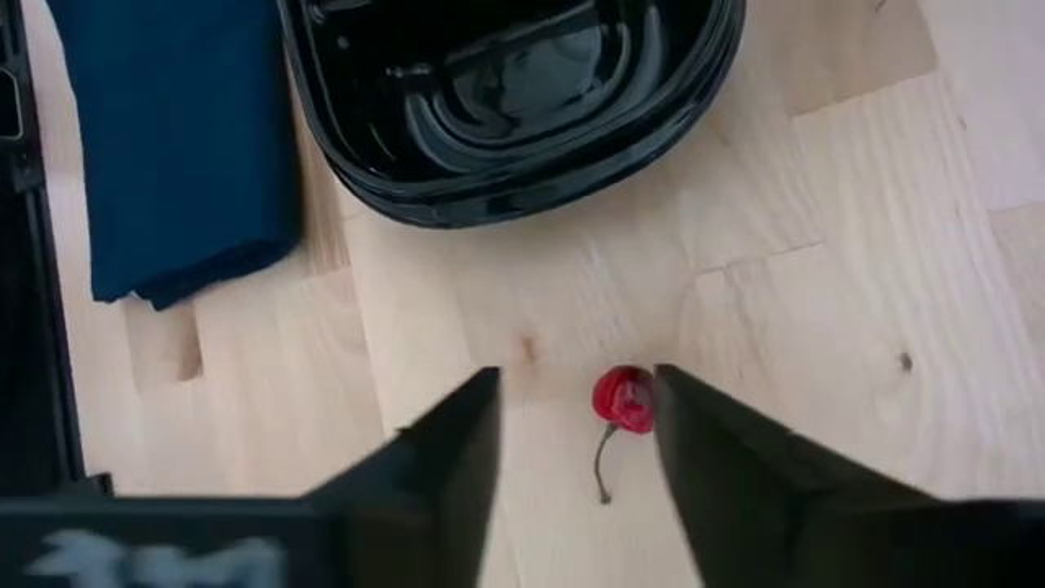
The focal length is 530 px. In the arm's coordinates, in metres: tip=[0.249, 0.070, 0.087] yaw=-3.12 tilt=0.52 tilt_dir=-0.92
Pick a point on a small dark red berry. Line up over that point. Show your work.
Small dark red berry: at (622, 400)
Spot straight below the gripper: (636, 356)
Gap right in the picture ≈ -0.002 m
Gap up in the picture ≈ -0.015 m
Picture right, in the arm's axes = (cos(yaw), sin(yaw)) = (cos(-3.12), sin(-3.12)) = (-1.000, -0.022)
Picture up, in the arm's axes = (-sin(yaw), cos(yaw)) = (0.022, -1.000)
Move = gap right · picture right + gap up · picture up = -0.002 · (-1.000, -0.022) + (-0.015) · (0.022, -1.000) = (0.002, 0.015) m
New position = tip + move = (0.249, 0.070) + (0.002, 0.015) = (0.251, 0.085) m
Length of the move = √(0.002² + 0.015²) = 0.015 m
Already lined up (within 0.02 m)? 0.015 < 0.02, so yes
